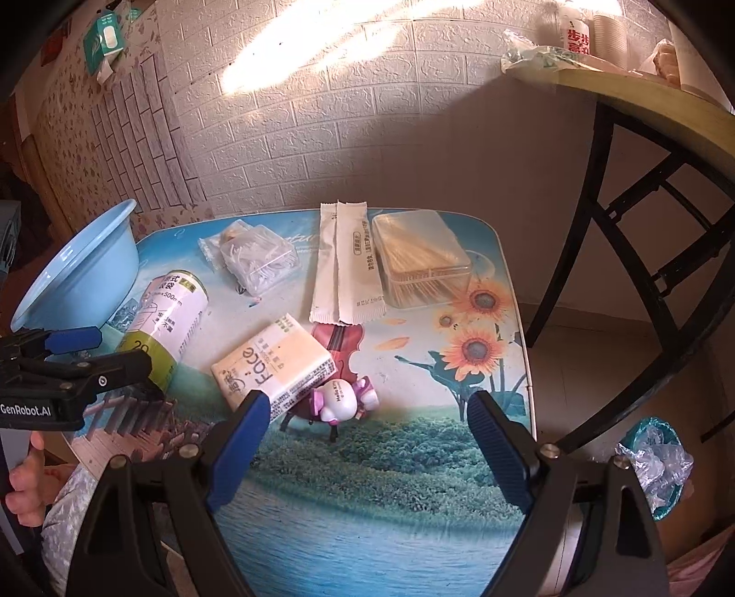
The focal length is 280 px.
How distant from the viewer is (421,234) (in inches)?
8.17

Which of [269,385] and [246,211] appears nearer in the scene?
[269,385]

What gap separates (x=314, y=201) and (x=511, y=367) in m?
0.70

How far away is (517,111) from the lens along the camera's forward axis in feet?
1.35

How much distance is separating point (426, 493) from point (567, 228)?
0.74 m

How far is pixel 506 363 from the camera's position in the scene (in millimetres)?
158

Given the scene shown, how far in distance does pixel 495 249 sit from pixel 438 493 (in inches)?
8.40

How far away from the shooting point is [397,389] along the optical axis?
15.5 centimetres

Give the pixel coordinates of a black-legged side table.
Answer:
(643, 193)

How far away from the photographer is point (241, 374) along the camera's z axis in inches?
5.66

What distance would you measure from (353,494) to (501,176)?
66.5cm

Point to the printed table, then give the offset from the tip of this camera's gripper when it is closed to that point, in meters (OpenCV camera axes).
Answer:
(367, 527), offset (-0.001, 0.062, -0.026)

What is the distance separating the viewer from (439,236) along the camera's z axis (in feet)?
0.67

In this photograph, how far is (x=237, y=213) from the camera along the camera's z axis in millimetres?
799

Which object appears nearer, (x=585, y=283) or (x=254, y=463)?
(x=254, y=463)

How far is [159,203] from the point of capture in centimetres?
81.8

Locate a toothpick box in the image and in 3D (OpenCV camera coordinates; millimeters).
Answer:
(423, 256), at (38, -40, 188)

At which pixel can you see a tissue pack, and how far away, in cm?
(275, 364), 14.6 cm

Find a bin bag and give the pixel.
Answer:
(657,459)

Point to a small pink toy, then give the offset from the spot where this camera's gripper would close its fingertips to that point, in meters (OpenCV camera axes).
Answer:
(342,402), offset (-0.014, 0.006, 0.003)

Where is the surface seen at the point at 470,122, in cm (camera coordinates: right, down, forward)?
(21.9, -41.2, 46.9)

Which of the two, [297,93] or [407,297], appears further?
[297,93]

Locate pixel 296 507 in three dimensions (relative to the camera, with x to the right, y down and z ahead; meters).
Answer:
(-0.035, 0.095, 0.112)
